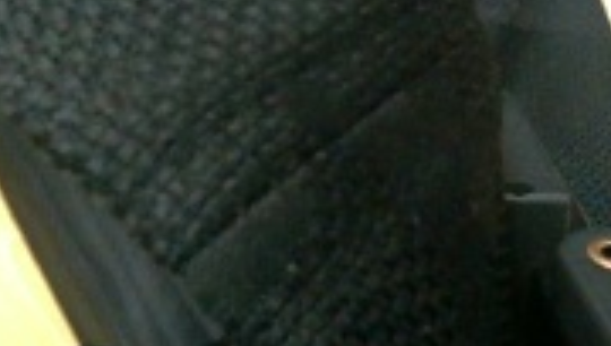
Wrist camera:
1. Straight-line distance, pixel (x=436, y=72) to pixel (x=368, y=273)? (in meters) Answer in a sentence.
As the crow flies, pixel (x=436, y=72) to pixel (x=368, y=273) is 0.019 meters.
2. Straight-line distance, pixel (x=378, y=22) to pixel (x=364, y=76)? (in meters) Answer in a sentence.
As the crow flies, pixel (x=378, y=22) to pixel (x=364, y=76) is 0.005 meters.
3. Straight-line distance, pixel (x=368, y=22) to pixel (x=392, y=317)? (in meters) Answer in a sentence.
As the crow flies, pixel (x=368, y=22) to pixel (x=392, y=317) is 0.025 meters.
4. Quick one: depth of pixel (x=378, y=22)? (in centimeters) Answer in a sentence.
The camera sees pixel (x=378, y=22) at a depth of 6.3 centimeters.
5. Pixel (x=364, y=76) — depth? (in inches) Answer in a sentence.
From where the picture was taken, pixel (x=364, y=76) is about 2.4 inches away.
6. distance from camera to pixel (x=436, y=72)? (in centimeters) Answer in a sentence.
From where the picture was taken, pixel (x=436, y=72) is about 6.7 centimeters away.
